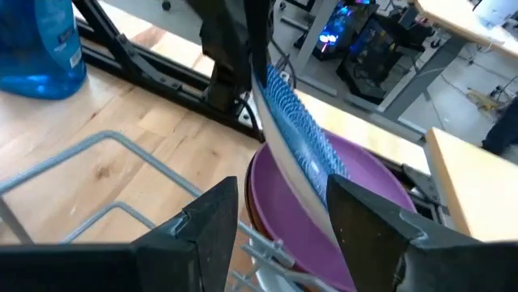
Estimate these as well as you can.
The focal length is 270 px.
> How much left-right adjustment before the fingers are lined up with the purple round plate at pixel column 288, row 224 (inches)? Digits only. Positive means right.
0.7
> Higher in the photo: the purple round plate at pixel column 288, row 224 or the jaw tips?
the jaw tips
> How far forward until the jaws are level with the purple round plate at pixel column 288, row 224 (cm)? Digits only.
11.4
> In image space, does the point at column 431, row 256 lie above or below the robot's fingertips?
below
